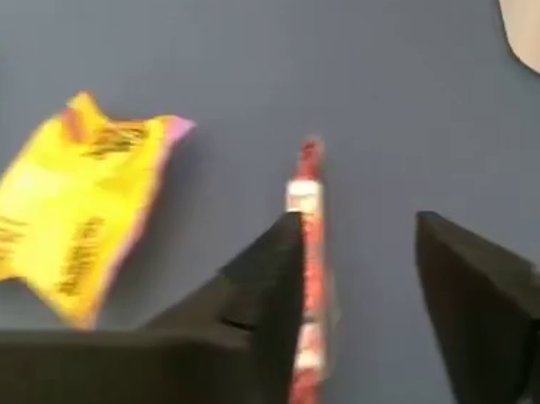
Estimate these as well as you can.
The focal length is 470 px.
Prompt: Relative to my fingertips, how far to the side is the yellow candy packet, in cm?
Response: left by 9.3

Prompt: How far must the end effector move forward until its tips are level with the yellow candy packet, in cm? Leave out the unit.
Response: 3.2

